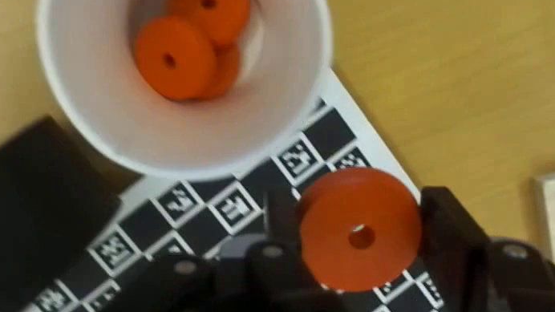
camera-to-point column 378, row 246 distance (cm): 15.4
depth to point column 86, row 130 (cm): 18.3
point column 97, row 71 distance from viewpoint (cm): 21.3
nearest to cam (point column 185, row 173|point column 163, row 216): point column 185, row 173
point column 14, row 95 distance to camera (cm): 28.5
